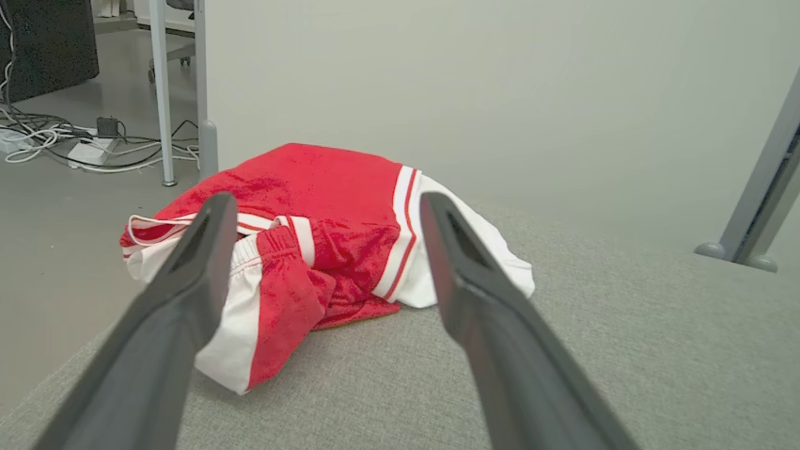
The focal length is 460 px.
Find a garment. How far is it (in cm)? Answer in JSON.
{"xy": [320, 248], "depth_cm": 28.4}
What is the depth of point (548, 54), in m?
0.693
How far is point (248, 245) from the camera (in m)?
0.243
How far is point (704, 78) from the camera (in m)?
0.623
